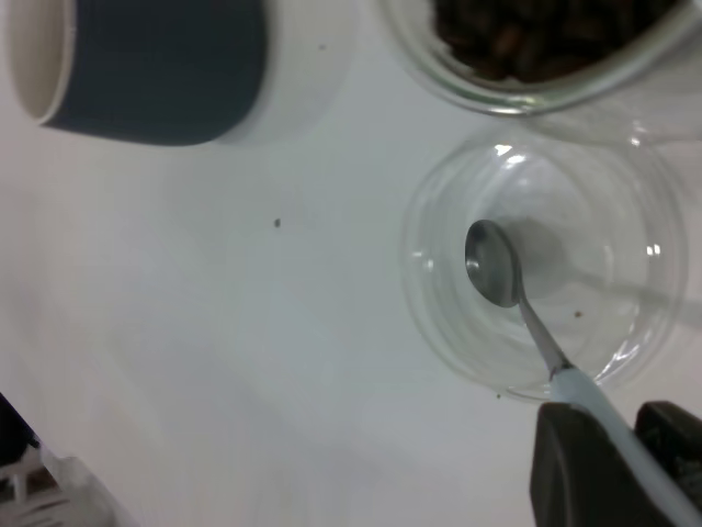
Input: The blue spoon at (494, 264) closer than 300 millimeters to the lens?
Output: yes
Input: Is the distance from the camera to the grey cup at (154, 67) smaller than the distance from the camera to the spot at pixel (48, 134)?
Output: yes
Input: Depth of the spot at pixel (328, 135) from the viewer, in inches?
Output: 11.1 inches
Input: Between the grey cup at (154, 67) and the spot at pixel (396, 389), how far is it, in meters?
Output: 0.159 meters
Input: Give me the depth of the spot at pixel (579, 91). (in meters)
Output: 0.126 meters
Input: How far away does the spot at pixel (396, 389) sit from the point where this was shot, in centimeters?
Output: 26.9 centimeters
